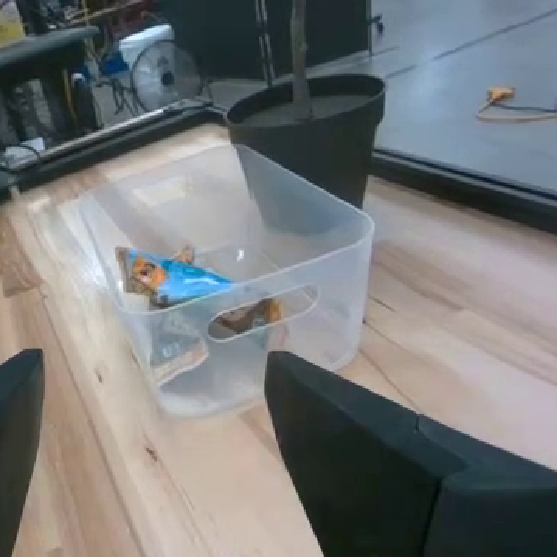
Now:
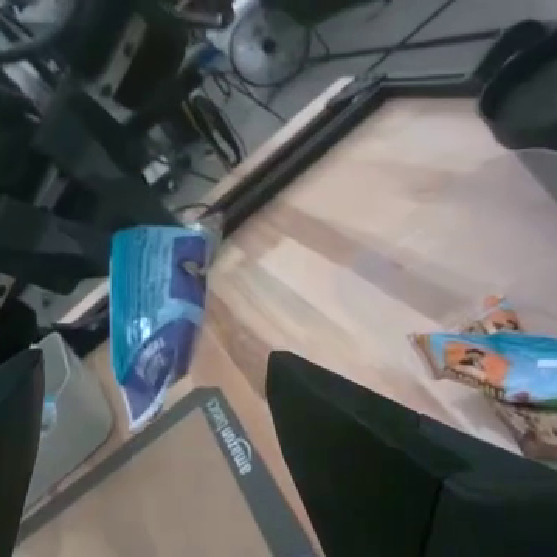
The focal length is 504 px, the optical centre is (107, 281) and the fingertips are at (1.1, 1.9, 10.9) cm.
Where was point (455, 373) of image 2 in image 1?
[136, 281]
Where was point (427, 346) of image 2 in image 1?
[125, 259]
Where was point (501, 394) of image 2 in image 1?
[155, 296]
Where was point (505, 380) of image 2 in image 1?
[159, 286]
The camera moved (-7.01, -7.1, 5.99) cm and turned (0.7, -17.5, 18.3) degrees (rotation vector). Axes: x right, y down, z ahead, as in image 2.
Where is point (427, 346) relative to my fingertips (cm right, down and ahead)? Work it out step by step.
In image 1: (125, 259)
Lens distortion: small
Corrected for the turn = (125, 259) rotated by (-0.7, 17.5, -18.3) degrees = (276, 234)
Shift in x = 276 - 427 = -151 px
Pixels from centre = 276 - 107 = 169 px
Depth = (focal length * move right - pixels from centre * move ahead) / shift = (504 * (-7.01) - 169 * 5.99) / (-151) = (-3533.04 - 1012.31) / (-151) = -4545.35 / (-151) = 30.1 cm
Right of the camera: about 19.3 cm
Down from the camera: about 3.9 cm
From the fingertips = (right, down, depth) - fingertips = (19.3, 3.9, 30.1) - (1.1, 1.9, 10.9) = (18.2, 2.0, 19.2) cm
Between the fingers? no
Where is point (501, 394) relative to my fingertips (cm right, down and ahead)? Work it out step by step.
In image 1: (155, 296)
Lens distortion: small
Corrected for the turn = (155, 296) rotated by (-0.7, 17.5, -18.3) degrees = (321, 261)
Shift in x = 321 - 501 = -180 px
Pixels from centre = 321 - 107 = 214 px
Depth = (focal length * move right - pixels from centre * move ahead) / shift = (504 * (-7.01) - 214 * 5.99) / (-180) = (-3533.04 - 1281.86) / (-180) = -4814.9 / (-180) = 26.7 cm
Right of the camera: about 21.2 cm
Down from the camera: about 6.1 cm
From the fingertips = (right, down, depth) - fingertips = (21.2, 6.1, 26.7) - (1.1, 1.9, 10.9) = (20.1, 4.2, 15.8) cm
Between the fingers? no
